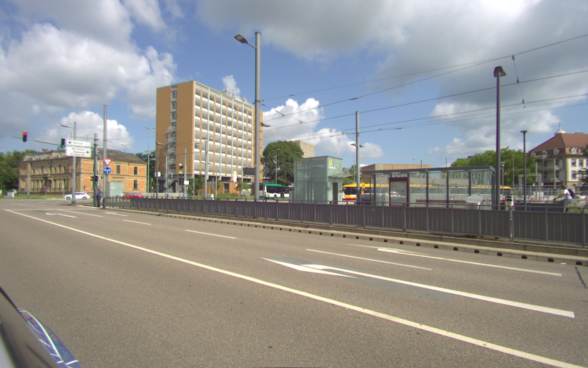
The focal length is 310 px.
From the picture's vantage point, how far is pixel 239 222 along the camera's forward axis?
14.5m

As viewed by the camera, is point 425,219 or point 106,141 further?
point 106,141

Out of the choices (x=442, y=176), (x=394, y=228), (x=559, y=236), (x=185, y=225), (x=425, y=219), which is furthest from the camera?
(x=442, y=176)

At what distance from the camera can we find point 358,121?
2287cm

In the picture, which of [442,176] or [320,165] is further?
[320,165]

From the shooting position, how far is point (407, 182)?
20.3 m

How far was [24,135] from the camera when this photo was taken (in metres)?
25.8

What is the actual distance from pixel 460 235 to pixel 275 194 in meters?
57.4

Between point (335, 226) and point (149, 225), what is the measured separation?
27.0 feet

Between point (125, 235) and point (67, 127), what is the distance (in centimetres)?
3184

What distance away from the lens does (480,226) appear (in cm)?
853

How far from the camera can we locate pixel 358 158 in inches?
894

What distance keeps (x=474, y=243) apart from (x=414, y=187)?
12.2 meters

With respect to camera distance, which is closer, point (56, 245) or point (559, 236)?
point (559, 236)

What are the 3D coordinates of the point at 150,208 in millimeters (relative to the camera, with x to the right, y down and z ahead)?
(-9770, 1746, 21444)

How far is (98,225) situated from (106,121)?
18.9 metres

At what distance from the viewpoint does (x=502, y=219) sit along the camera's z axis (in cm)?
821

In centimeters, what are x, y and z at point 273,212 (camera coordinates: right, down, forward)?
(-74, 129, 1379)

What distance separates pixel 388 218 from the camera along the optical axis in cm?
1023

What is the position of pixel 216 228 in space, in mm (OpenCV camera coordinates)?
(-3115, 1869, 13000)

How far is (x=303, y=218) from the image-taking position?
1265 centimetres

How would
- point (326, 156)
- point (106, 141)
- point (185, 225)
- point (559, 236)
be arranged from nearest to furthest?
point (559, 236)
point (185, 225)
point (326, 156)
point (106, 141)

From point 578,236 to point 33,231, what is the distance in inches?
642
